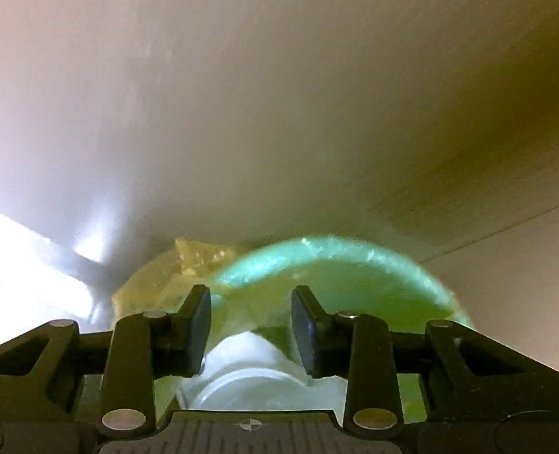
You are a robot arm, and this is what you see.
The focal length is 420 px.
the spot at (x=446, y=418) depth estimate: 61mm
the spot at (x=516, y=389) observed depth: 66mm
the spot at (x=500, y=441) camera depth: 54mm
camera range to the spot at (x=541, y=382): 67mm
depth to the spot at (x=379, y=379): 77mm
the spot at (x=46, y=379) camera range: 67mm
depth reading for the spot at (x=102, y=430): 59mm
